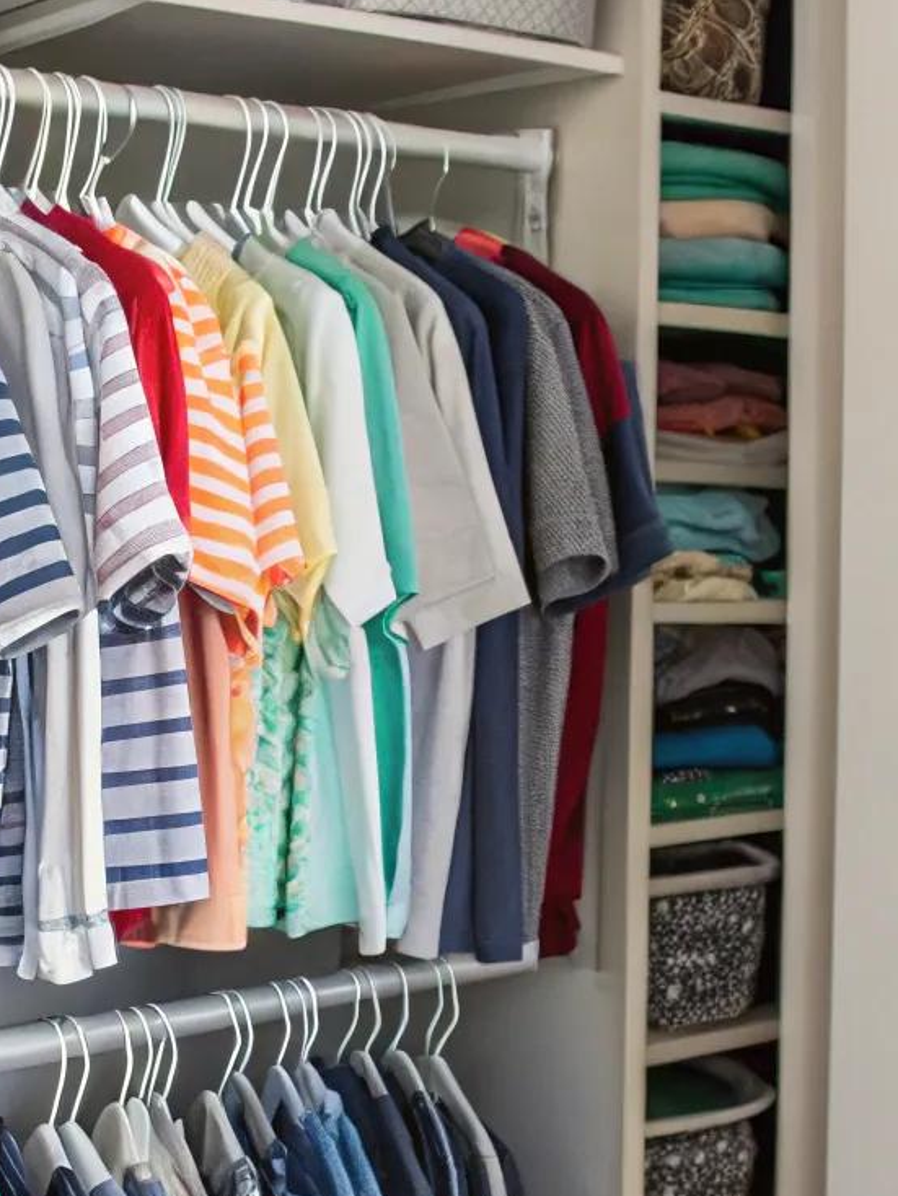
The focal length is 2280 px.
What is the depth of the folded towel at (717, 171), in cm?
241.4
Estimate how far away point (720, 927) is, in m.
2.529
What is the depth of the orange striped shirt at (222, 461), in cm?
193.7
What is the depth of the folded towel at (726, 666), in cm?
253.5
